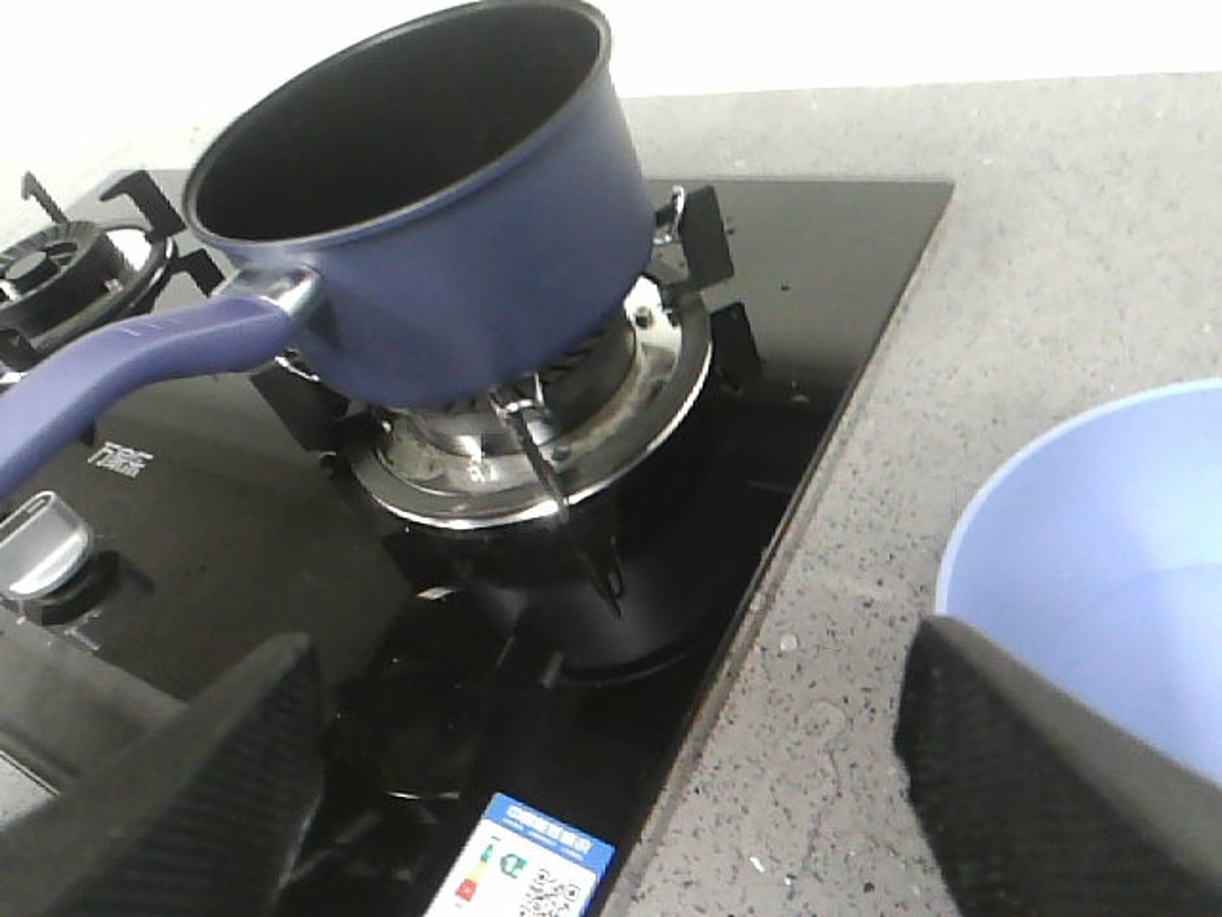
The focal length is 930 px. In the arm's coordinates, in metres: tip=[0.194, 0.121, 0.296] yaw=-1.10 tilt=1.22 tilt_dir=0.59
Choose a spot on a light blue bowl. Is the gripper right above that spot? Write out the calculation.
Light blue bowl: pixel (1083, 558)
Spot straight below the gripper: below the picture
Gap right in the picture ≈ 0.094 m
Gap up in the picture ≈ 0.107 m
Picture right, in the arm's axes = (cos(yaw), sin(yaw)) = (cos(-1.10), sin(-1.10)) = (0.454, -0.891)
Picture up, in the arm's axes = (-sin(yaw), cos(yaw)) = (0.891, 0.454)
Move = gap right * picture right + gap up * picture up = 0.094 * (0.454, -0.891) + 0.107 * (0.891, 0.454) = (0.138, -0.035) m
New position = tip + move = (0.194, 0.121) + (0.138, -0.035) = (0.332, 0.086) m
Length of the move = sqrt(0.138^2 + (-0.035)^2) = 0.142 m
Lined up (within 0.02 m)? 0.142 >= 0.02, so no
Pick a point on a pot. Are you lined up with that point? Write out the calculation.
Pot: pixel (430, 211)
Spot straight below the gripper: below the picture
Gap right in the picture ≈ -0.063 m
Gap up in the picture ≈ 0.196 m
Picture right, in the arm's axes = (cos(yaw), sin(yaw)) = (cos(-1.10), sin(-1.10)) = (0.454, -0.891)
Picture up, in the arm's axes = (-sin(yaw), cos(yaw)) = (0.891, 0.454)
Move = gap right * picture right + gap up * picture up = -0.063 * (0.454, -0.891) + 0.196 * (0.891, 0.454) = (0.146, 0.145) m
New position = tip + move = (0.194, 0.121) + (0.146, 0.145) = (0.340, 0.266) m
Length of the move = sqrt(0.146^2 + 0.145^2) = 0.206 m
Lined up (within 0.02 m)? 0.206 >= 0.02, so no
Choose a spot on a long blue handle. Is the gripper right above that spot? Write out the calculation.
Long blue handle: pixel (226, 333)
Spot straight below the gripper: below the picture
Gap right in the picture ≈ -0.130 m
Gap up in the picture ≈ 0.170 m
Picture right, in the arm's axes = (cos(yaw), sin(yaw)) = (cos(-1.10), sin(-1.10)) = (0.454, -0.891)
Picture up, in the arm's axes = (-sin(yaw), cos(yaw)) = (0.891, 0.454)
Move = gap right * picture right + gap up * picture up = -0.130 * (0.454, -0.891) + 0.170 * (0.891, 0.454) = (0.092, 0.193) m
New position = tip + move = (0.194, 0.121) + (0.092, 0.193) = (0.286, 0.314) m
Length of the move = sqrt(0.092^2 + 0.193^2) = 0.214 m
Lined up (within 0.02 m)? 0.214 >= 0.02, so no
